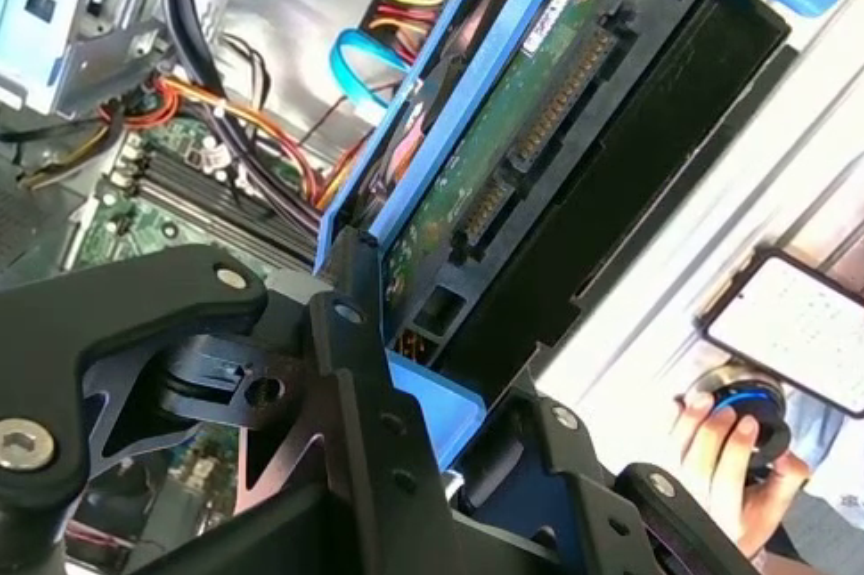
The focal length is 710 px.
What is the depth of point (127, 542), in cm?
46.2
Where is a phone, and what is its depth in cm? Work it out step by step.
Location: (784, 319)
Endpoints: (784, 379), (836, 283)
Size in pixels = √((836 − 784)² + (379 − 283)²) = 109 px
True size ≈ 7.9 cm
Distance = focal length × true size ÷ size in pixels = 710 × 7.9 ÷ 109 = 51.5 cm
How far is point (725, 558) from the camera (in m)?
0.11
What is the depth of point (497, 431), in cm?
13.2
